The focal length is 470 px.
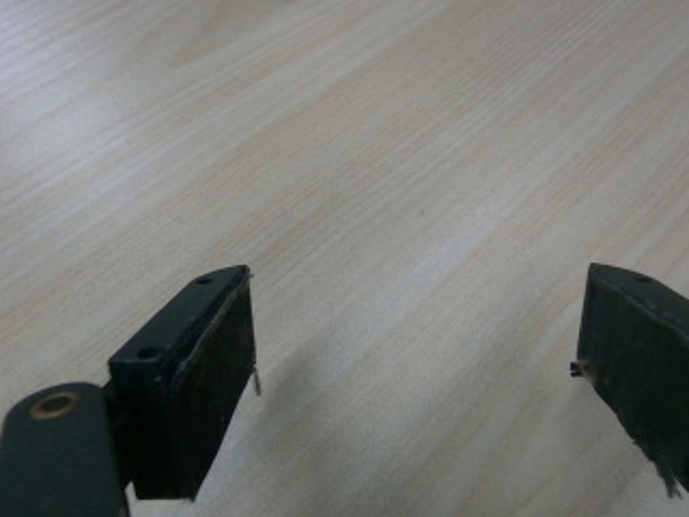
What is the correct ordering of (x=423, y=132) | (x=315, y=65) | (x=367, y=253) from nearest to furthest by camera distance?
1. (x=367, y=253)
2. (x=423, y=132)
3. (x=315, y=65)

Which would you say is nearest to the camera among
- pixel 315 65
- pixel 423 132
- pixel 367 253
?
pixel 367 253

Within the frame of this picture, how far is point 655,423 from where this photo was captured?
69 mm

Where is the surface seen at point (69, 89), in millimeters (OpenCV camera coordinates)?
(-101, -63, 180)

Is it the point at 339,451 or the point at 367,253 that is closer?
the point at 339,451

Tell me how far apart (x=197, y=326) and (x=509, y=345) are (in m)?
0.08

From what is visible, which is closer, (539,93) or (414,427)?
(414,427)

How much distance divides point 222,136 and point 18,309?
0.08 metres

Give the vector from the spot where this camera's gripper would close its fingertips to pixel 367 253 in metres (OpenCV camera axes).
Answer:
(-0.012, -0.009, 0.021)

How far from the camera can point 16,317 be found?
0.440ft

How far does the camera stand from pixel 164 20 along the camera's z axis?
197 mm

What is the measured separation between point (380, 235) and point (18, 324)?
102 millimetres

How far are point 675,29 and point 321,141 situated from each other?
14.3 cm

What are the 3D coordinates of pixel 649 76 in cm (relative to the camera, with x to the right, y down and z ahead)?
(10.9, -6.5, 15.8)

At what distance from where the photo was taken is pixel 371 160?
0.491ft

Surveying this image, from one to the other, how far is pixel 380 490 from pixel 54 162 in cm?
14.5

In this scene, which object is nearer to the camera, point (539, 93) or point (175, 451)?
point (175, 451)

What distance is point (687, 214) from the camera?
0.13 m

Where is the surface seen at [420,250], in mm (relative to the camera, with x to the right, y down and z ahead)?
(22, -2, 132)

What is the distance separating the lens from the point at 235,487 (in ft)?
0.35

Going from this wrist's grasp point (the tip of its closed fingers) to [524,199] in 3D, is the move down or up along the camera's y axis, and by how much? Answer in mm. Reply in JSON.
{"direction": "up", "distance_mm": 25}

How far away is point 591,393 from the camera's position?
0.11 m

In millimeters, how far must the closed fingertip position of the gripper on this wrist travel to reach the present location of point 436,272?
17

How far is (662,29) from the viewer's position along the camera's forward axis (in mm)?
169

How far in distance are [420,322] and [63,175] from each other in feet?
0.41

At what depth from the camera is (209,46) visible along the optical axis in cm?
18.6

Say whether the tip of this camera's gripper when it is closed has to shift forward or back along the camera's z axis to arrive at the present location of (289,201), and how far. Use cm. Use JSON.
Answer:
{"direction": "forward", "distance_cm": 3.3}
